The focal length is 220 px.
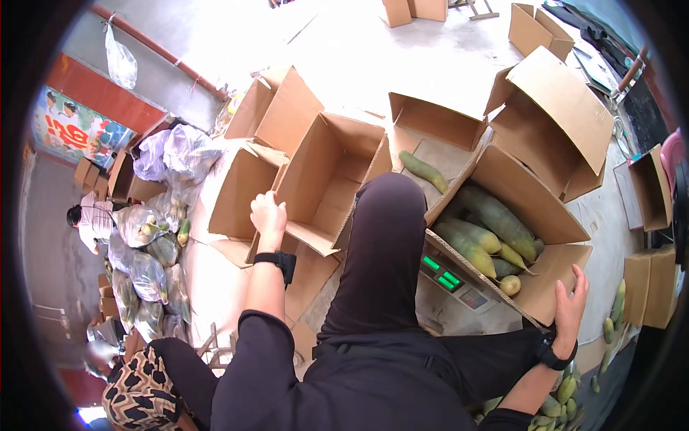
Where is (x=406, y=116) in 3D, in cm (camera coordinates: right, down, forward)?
(21.1, -40.7, 82.6)

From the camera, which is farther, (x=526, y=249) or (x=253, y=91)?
(x=253, y=91)

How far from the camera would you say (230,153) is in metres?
1.104

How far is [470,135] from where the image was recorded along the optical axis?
0.804 meters

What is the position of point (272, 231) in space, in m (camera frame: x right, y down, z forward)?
(-0.174, 0.034, 0.441)

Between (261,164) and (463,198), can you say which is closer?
(463,198)

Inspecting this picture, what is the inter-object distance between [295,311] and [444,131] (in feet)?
3.171

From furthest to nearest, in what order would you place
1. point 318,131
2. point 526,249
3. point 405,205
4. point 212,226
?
point 212,226, point 318,131, point 526,249, point 405,205

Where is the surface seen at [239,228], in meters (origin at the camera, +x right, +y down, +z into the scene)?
(-0.445, 0.051, 0.765)

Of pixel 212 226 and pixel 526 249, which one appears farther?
pixel 212 226

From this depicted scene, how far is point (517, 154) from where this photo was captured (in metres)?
0.515

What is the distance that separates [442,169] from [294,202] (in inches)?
21.69

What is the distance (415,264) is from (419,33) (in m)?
1.306

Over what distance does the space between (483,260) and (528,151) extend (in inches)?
15.73

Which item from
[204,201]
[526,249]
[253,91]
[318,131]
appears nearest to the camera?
[526,249]

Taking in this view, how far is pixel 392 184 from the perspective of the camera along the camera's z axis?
0.335 m

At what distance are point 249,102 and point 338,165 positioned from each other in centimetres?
47.3

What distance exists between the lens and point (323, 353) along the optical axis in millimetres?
374

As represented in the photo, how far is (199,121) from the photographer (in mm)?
1098

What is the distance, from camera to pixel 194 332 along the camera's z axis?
1054 mm

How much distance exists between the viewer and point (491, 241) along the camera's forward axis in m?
0.449

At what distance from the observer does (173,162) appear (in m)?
0.967

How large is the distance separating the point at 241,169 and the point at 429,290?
77.4 centimetres
